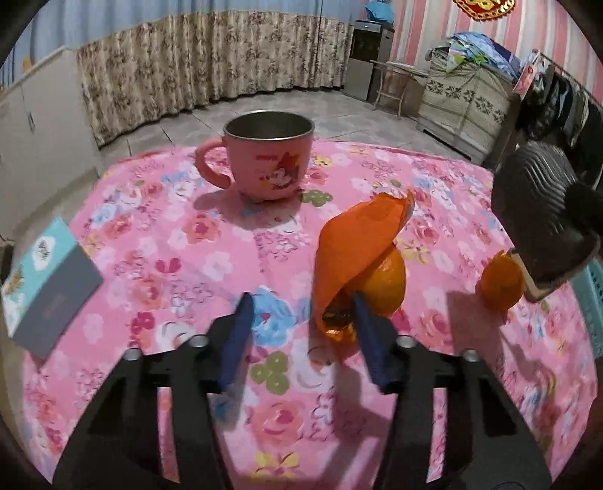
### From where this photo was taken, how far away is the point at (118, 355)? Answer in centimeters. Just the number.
11.0

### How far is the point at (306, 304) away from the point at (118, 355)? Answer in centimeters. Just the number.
14.4

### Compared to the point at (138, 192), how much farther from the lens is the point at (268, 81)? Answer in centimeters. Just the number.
182.4

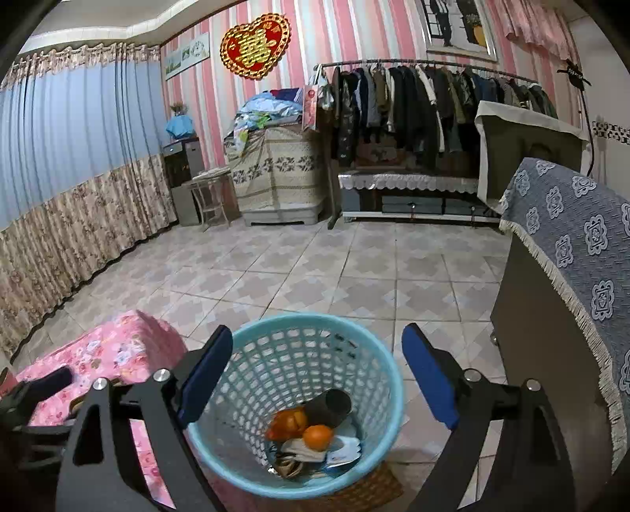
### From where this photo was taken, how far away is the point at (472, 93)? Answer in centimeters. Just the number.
124.6

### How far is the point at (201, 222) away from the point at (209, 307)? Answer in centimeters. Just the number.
180.4

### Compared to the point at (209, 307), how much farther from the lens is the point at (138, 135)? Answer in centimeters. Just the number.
77.8

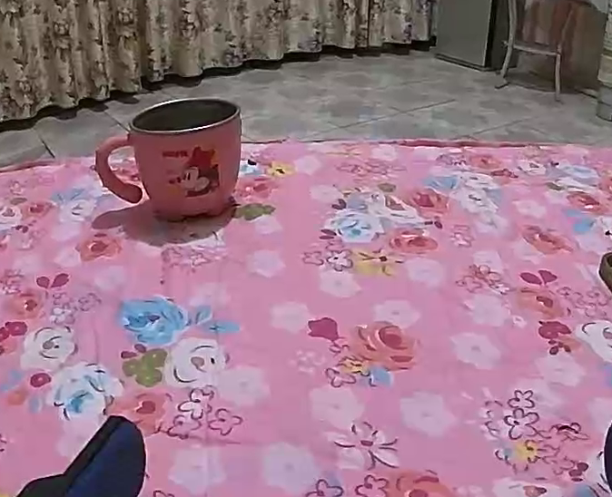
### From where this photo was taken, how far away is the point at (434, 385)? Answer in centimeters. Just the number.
26.0

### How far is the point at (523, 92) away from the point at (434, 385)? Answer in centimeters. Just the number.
249.0

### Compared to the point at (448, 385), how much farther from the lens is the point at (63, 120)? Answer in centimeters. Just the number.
188.7

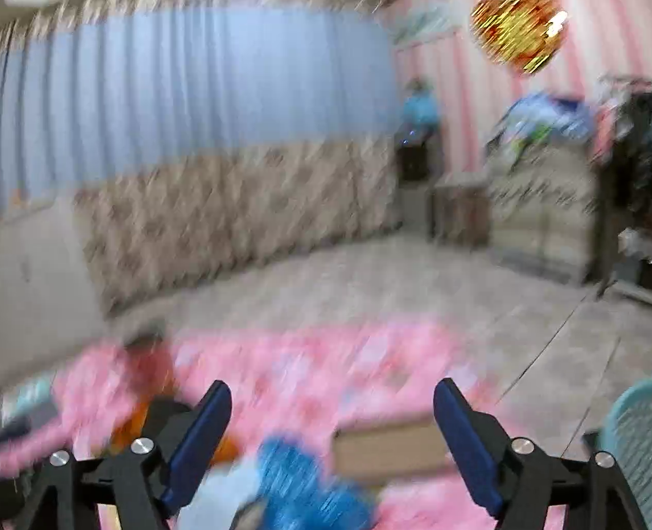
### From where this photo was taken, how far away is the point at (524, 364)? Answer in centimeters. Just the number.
97.5

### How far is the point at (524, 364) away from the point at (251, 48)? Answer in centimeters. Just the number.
274.5

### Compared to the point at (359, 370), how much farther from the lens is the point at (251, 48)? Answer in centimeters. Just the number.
171.6

